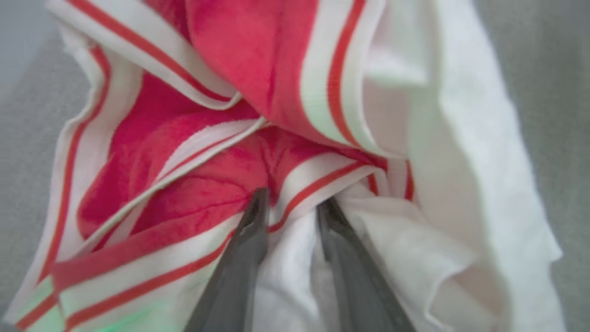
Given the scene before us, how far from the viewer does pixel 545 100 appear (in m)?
0.16

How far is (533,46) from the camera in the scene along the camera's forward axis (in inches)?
6.80

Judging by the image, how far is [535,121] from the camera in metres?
0.16

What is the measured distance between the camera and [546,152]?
0.15 meters

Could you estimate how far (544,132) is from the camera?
0.503ft

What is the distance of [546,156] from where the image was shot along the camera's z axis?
0.15 meters

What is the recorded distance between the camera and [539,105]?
159mm
